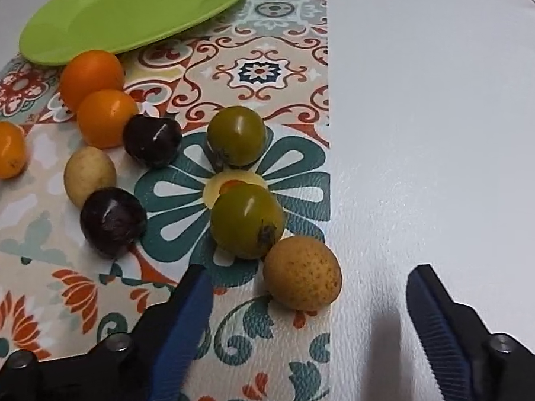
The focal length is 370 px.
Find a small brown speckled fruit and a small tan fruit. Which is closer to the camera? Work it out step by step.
Small brown speckled fruit: pixel (303, 272), depth ≈ 11.5 cm
Small tan fruit: pixel (89, 170), depth ≈ 13.7 cm
Compare the depths: 11.5 < 13.7
Closer to the camera: small brown speckled fruit
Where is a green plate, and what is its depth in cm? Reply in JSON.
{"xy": [138, 2], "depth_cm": 28.2}
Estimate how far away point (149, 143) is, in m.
0.154
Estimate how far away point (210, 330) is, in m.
0.121
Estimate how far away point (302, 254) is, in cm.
11.8
